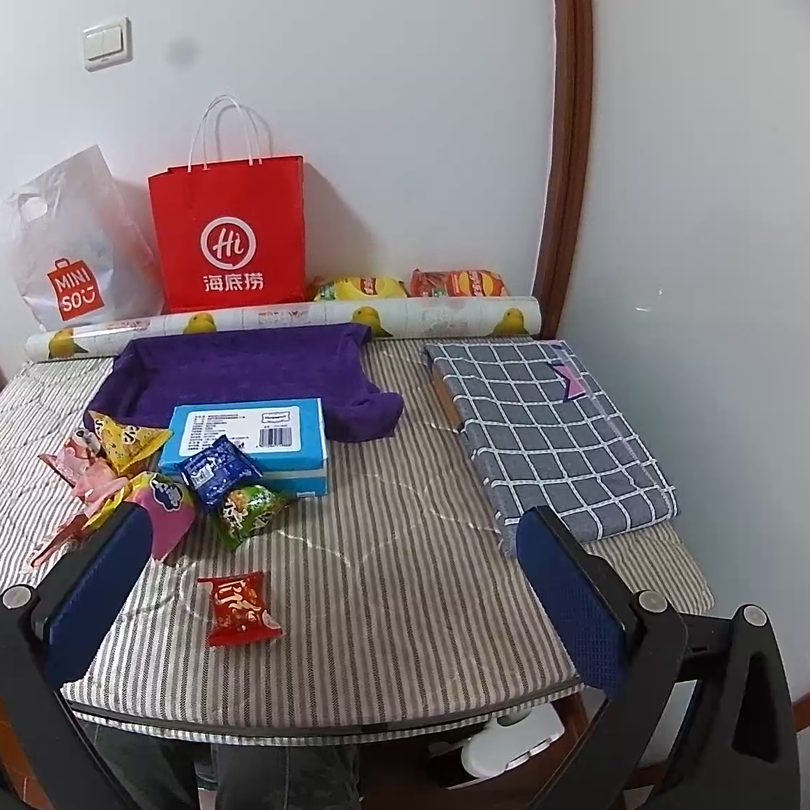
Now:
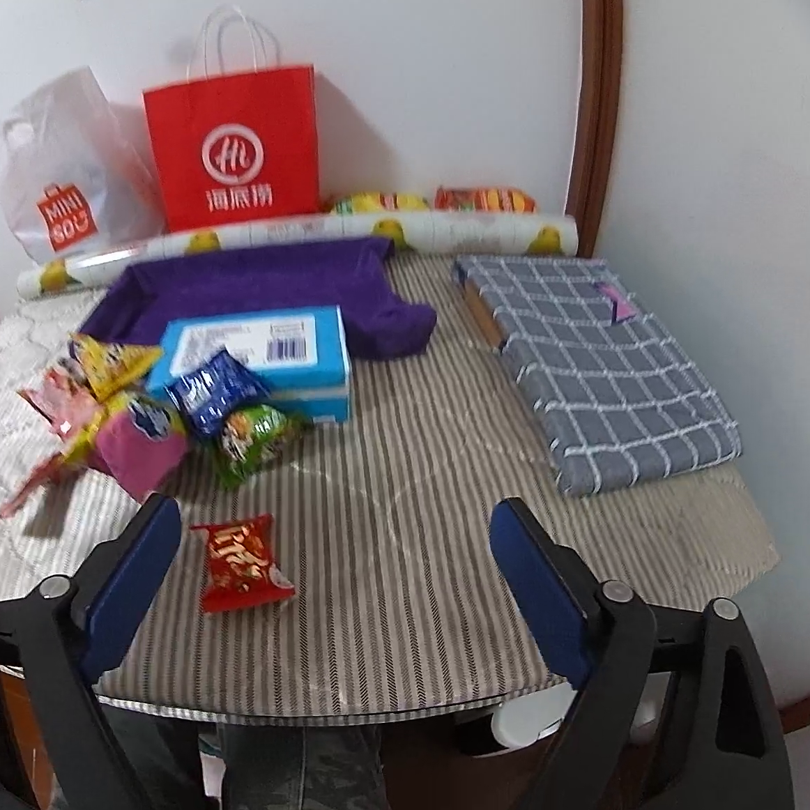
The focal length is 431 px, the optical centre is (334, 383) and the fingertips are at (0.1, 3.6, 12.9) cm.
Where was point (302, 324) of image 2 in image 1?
[288, 414]
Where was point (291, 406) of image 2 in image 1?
[279, 485]
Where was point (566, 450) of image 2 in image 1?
[506, 521]
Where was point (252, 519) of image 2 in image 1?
[247, 574]
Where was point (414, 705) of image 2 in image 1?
[376, 721]
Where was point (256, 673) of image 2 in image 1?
[251, 695]
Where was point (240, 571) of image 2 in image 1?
[239, 615]
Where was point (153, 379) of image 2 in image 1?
[164, 457]
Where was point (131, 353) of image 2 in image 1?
[145, 434]
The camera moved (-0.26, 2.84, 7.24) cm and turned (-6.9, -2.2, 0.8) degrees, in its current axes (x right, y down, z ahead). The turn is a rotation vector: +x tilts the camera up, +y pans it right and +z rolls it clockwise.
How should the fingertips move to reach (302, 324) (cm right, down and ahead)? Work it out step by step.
Same point in image 1: (288, 414)
Lens distortion: small
Without the rotation = (288, 414) rotated by (6.9, 2.2, -0.8) degrees = (305, 363)
Shift in y = 363 − 324 = 39 px
Pixels from centre = 363 − 383 = -20 px
Depth = (focal length × move down − pixels from centre × move ahead) ÷ shift = (431 × 2.84 − (-20) × 7.24) ÷ 39 = (1224.04 − (-144.8)) ÷ 39 = 1368.84 ÷ 39 = 35.1 cm
Right of the camera = (x − centre x) × depth ÷ focal length = (302 − 334) × 35.1 ÷ 431 = -2.6 cm
Down from the camera = (y − centre y) × depth ÷ focal length = (324 − 383) × 35.1 ÷ 431 = -4.8 cm
Offset = (right, down, depth) − fingertips = (-2.6, -4.8, 35.1) − (0.1, 3.6, 12.9) = (-2.7, -8.4, 22.2) cm
Is that point where the fingertips would close? no
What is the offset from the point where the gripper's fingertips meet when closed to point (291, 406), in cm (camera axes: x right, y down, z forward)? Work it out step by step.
Same point in image 1: (279, 485)
Lens distortion: too large to triangulate
Depth ≈ 33.2 cm
Right of the camera = (x − centre x) × depth ÷ focal length = (291 − 334) × 33.2 ÷ 431 = -3.3 cm
Down from the camera = (y − centre y) × depth ÷ focal length = (406 − 383) × 33.2 ÷ 431 = 1.8 cm
Offset = (right, down, depth) − fingertips = (-3.3, 1.8, 33.2) − (0.1, 3.6, 12.9) = (-3.4, -1.8, 20.3) cm
Is that point where the fingertips would close? no
